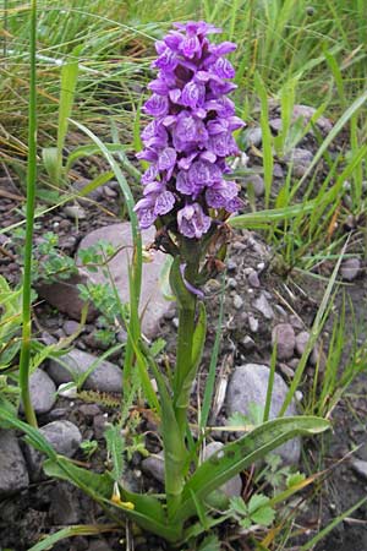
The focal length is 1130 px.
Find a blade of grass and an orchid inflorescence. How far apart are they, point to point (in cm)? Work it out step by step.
Blade of grass: at (213, 364), depth ≈ 51.3 cm
Orchid inflorescence: at (190, 134), depth ≈ 42.2 cm
Offset in the image plane ≈ 9.4 cm
Depth offset = 51.3 - 42.2 = 9.1 cm
Straight-line distance = √(offset in the image plane² + depth offset²) = √(9.4² + 9.1²) = 13.1 cm
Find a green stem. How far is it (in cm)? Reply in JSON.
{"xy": [184, 363], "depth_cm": 47.4}
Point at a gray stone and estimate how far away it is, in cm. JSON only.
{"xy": [121, 276], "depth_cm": 62.4}
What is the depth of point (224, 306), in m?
0.63
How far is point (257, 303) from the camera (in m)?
0.64
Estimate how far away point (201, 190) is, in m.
0.44
